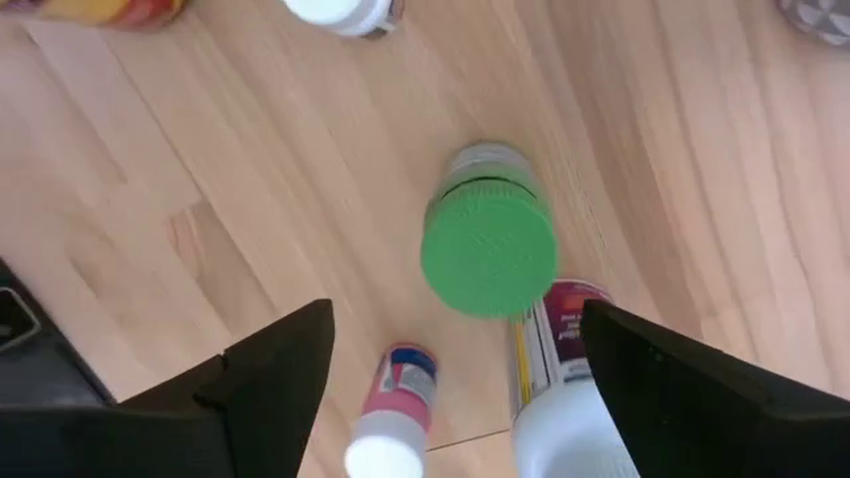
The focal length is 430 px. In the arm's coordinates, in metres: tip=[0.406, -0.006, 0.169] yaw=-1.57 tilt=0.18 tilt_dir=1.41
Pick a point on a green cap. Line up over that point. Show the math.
Green cap: at (488, 240)
Where the gripper would land: (473, 268)
Gap right in the picture ≈ 0.004 m
Gap up in the picture ≈ 0.010 m
Picture right, in the arm's axes = (cos(yaw), sin(yaw)) = (cos(-1.57), sin(-1.57)) = (0.001, -1.000)
Picture up, in the arm's axes = (-sin(yaw), cos(yaw)) = (1.000, 0.001)
Move = gap right × picture right + gap up × picture up = 0.004 × (0.001, -1.000) + 0.010 × (1.000, 0.001) = (0.010, -0.004) m
Goal = tip + move = (0.406, -0.006) + (0.010, -0.004) = (0.416, -0.010) m
Length of the move = √(0.010² + (-0.004)²) = 0.011 m
Lined up already (within 0.02 m)? 0.011 < 0.02, so yes
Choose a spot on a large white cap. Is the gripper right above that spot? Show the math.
Large white cap: at (385, 453)
Where the gripper would land: (473, 268)
Gap right in the picture ≈ -0.038 m
Gap up in the picture ≈ -0.105 m
Picture right, in the arm's axes = (cos(yaw), sin(yaw)) = (cos(-1.57), sin(-1.57)) = (0.001, -1.000)
Picture up, in the arm's axes = (-sin(yaw), cos(yaw)) = (1.000, 0.001)
Move = gap right × picture right + gap up × picture up = -0.038 × (0.001, -1.000) + (-0.105) × (1.000, 0.001) = (-0.105, 0.038) m
Goal = tip + move = (0.406, -0.006) + (-0.105, 0.038) = (0.301, 0.032) m
Length of the move = √((-0.105)² + 0.038²) = 0.112 m
Lined up (within 0.02 m)? 0.112 ≥ 0.02, so no
